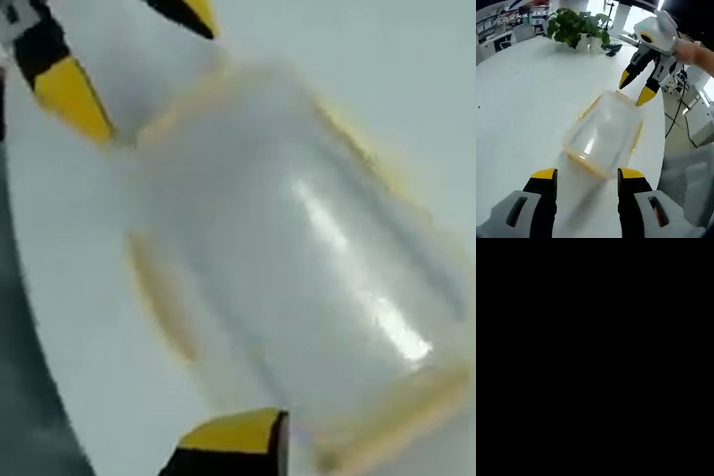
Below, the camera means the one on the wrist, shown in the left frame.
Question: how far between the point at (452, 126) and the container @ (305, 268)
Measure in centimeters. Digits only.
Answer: 12.2

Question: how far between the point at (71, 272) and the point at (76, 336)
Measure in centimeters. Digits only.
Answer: 5.0

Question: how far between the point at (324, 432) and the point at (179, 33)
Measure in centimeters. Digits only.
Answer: 34.6

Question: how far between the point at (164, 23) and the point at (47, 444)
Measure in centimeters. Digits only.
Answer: 38.1

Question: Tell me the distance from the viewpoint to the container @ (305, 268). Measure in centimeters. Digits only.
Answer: 23.6

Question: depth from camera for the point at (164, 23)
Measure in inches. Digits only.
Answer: 15.2

